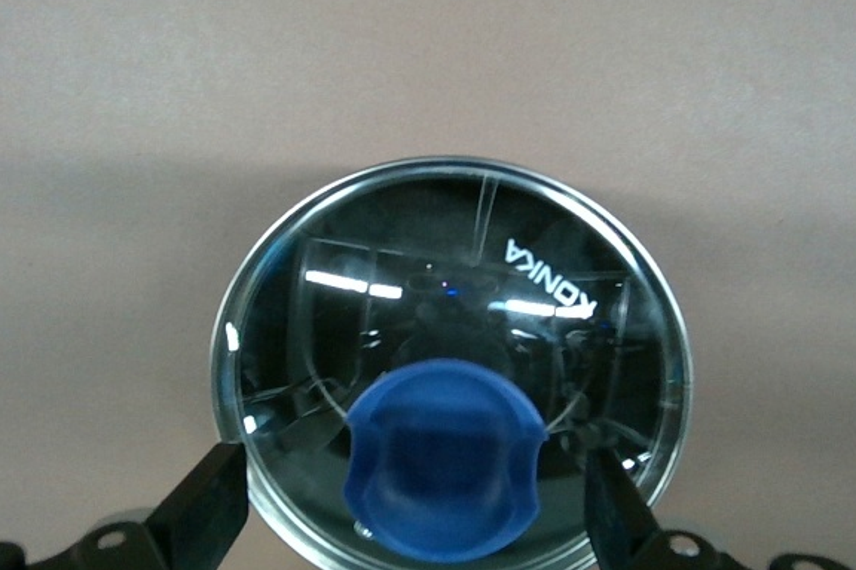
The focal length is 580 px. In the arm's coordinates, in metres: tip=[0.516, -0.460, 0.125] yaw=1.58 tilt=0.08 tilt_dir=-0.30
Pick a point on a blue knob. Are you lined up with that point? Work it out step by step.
Blue knob: pixel (442, 474)
Spot straight below the gripper: (417, 480)
Offset right in the image ≈ 0.008 m
Offset up in the image ≈ 0.004 m
Image right, in the arm's axes = (cos(yaw), sin(yaw)) = (cos(1.58), sin(1.58)) = (-0.009, 1.000)
Image up, in the arm's axes = (-sin(yaw), cos(yaw)) = (-1.000, -0.009)
Move = offset right · image right + offset up · image up = 0.008 · (-0.009, 1.000) + 0.004 · (-1.000, -0.009) = (-0.004, 0.008) m
New position = tip + move = (0.516, -0.460) + (-0.004, 0.008) = (0.512, -0.452) m
Distance to move = √((-0.004)² + 0.008²) = 0.009 m
Lined up (within 0.02 m)? 0.009 < 0.02, so yes
